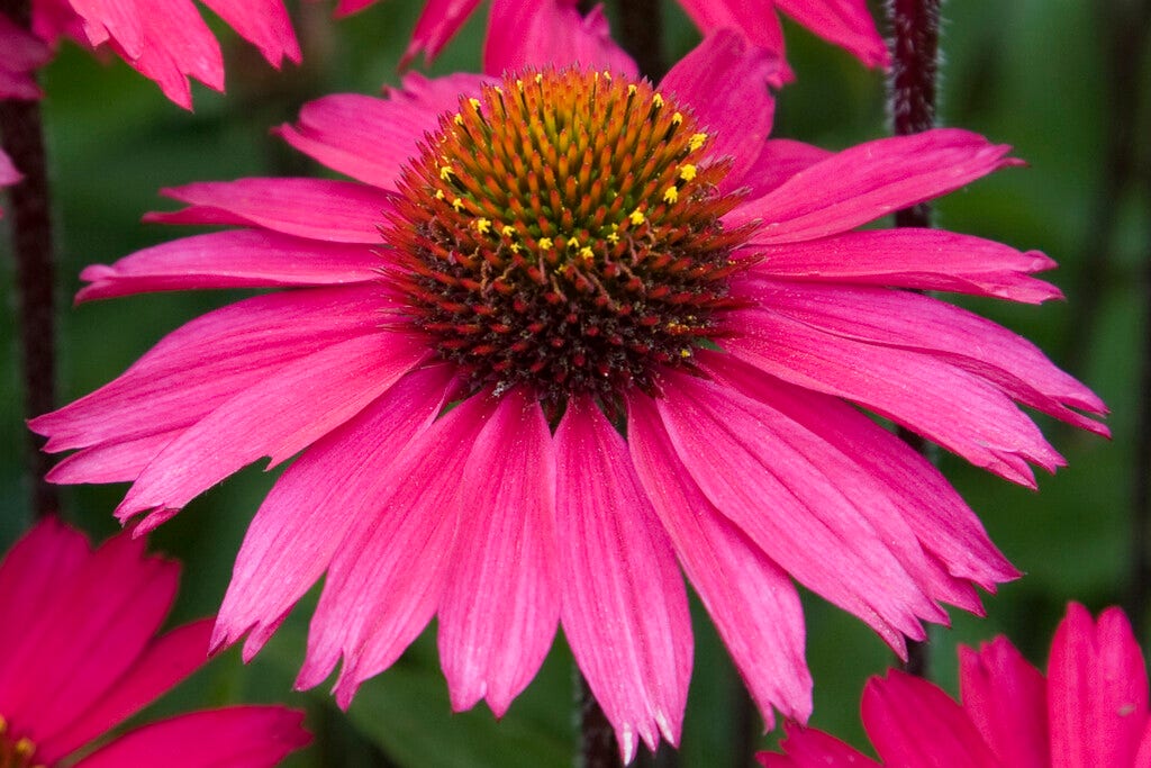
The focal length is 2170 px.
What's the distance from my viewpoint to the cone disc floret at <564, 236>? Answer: Somewhere near 20.0 cm.
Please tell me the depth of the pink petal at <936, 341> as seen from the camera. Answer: The pink petal at <936, 341> sits about 19.5 cm away.
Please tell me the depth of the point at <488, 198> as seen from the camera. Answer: Approximately 20.5 cm.
